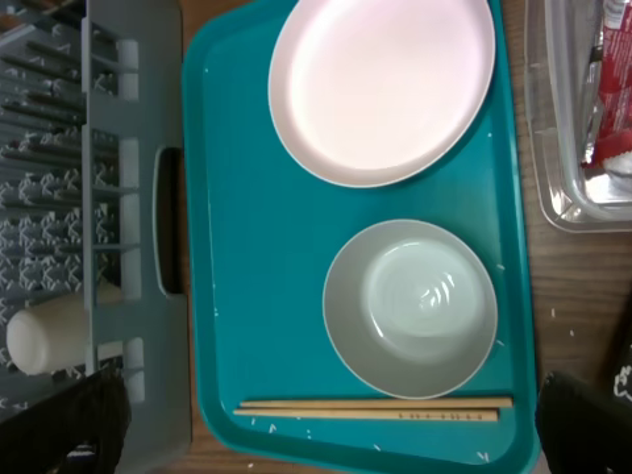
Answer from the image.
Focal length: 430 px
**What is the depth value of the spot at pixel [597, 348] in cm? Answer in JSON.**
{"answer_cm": 26.9}

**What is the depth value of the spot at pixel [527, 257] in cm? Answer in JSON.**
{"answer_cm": 28.6}

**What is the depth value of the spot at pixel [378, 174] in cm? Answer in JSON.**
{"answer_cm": 33.9}

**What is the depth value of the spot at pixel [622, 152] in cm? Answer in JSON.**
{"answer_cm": 22.5}

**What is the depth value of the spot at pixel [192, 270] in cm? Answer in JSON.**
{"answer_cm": 42.8}

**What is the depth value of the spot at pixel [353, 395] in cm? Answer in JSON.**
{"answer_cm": 35.3}

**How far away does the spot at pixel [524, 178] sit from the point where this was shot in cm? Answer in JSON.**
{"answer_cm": 29.1}

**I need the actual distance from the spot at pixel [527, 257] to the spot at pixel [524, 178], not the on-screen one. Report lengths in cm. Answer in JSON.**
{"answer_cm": 5.5}

